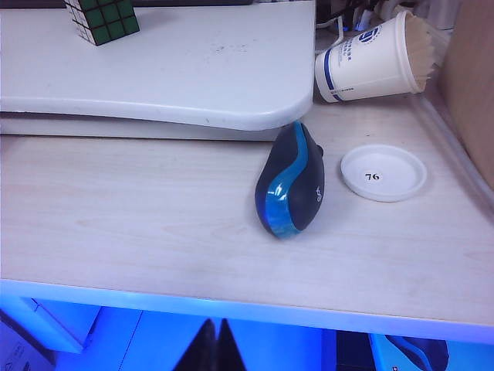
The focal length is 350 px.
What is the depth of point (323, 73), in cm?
35.9
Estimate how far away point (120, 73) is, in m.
0.360
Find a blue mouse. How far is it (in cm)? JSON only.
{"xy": [292, 183], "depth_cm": 23.4}
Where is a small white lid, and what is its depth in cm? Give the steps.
Pixel: (384, 172)
Edge pixels: (341, 173), (427, 173)
Span in the image = 427 - 341 = 86 px
Actual span: about 7.0 cm
Depth = focal length * actual span / span in the image = 350 * 7.0 / 86 = 28.5 cm
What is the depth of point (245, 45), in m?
0.386
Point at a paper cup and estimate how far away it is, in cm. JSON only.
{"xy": [371, 55], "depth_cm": 32.5}
